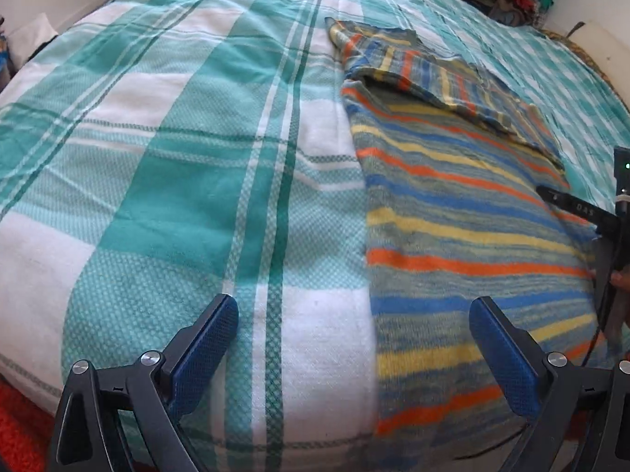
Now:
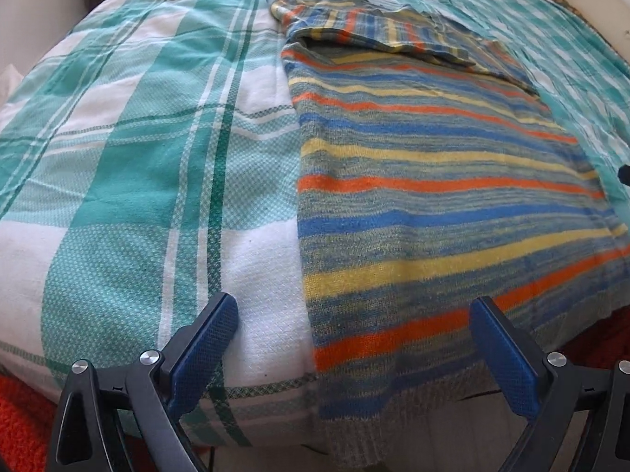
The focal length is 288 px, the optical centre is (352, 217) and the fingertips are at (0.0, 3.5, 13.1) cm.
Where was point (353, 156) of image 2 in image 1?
[416, 230]
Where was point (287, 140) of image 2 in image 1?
[350, 197]
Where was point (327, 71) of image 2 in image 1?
[386, 120]
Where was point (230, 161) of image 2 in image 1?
[293, 213]
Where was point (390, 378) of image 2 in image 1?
[431, 440]
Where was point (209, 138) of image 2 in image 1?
[271, 180]
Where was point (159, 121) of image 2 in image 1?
[211, 141]
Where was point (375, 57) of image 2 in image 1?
[430, 112]
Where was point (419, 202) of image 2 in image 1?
[470, 285]
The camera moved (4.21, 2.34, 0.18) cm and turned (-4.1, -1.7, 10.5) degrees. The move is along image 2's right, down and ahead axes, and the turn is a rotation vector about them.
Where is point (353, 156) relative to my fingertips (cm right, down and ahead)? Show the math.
Same point in image 1: (416, 230)
Lens distortion: small
With the camera's turn undone = (416, 230) rotated by (4.1, 1.7, -10.5) degrees = (424, 197)
Disparity in x = 424 - 353 = 71 px
Pixels from centre = 424 - 352 = 72 px
Depth = (focal length * move right - pixels from centre * move ahead) / disparity = (288 * 4.21 - 72 * 0.18) / 71 = (1212.48 - 12.96) / 71 = 1199.52 / 71 = 16.9 cm
Right of the camera = (x - centre x) * depth / focal length = (353 - 352) * 16.9 / 288 = 0.1 cm
Down from the camera = (y - centre y) * depth / focal length = (156 - 217) * 16.9 / 288 = -3.6 cm
Offset = (right, down, depth) - fingertips = (0.1, -3.6, 16.9) - (0.0, 3.5, 13.1) = (0.1, -7.1, 3.8) cm
Between the fingers? no
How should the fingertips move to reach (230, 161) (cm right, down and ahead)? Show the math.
Same point in image 1: (293, 213)
Lens distortion: too large to triangulate
Estimated depth: about 14.8 cm
Right of the camera: about -6.8 cm
Down from the camera: about -3.1 cm
Offset = (right, down, depth) - fingertips = (-6.8, -3.1, 14.8) - (0.0, 3.5, 13.1) = (-6.8, -6.6, 1.7) cm
Between the fingers? no
